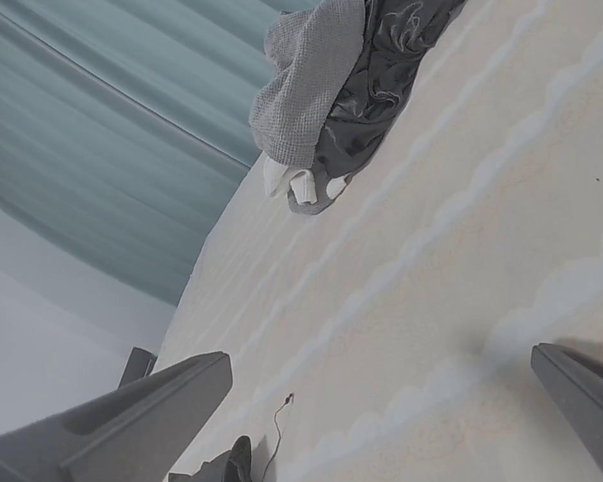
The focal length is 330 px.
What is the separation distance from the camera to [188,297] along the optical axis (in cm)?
119.3

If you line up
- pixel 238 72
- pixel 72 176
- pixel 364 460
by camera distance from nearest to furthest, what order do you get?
pixel 364 460
pixel 238 72
pixel 72 176

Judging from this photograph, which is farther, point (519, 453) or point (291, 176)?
point (291, 176)

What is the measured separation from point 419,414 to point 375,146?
0.734 ft

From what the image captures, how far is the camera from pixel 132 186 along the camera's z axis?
6.606ft

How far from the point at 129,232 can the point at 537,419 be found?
8.418 ft

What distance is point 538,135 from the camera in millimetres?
118

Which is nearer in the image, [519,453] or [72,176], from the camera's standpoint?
[519,453]

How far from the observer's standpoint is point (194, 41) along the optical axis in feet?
4.518

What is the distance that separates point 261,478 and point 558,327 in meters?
0.223

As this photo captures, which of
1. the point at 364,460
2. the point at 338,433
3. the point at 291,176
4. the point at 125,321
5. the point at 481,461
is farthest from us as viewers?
the point at 125,321

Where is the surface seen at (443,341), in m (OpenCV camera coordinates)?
(0.058, 0.044, 0.129)

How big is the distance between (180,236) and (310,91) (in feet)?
7.093

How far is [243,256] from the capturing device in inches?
23.99

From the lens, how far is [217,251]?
1.054 metres

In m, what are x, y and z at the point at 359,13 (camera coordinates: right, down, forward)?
(0.050, -0.224, 0.276)

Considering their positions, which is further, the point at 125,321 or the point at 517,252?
the point at 125,321

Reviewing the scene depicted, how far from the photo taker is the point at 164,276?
2.574 metres

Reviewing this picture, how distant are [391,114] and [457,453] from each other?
257 mm

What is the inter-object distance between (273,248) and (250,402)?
0.674ft

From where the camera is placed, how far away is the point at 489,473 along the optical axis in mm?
86

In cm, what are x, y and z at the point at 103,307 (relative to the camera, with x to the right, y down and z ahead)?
(-155.5, 54.2, 248.8)

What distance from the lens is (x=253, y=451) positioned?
0.247 m
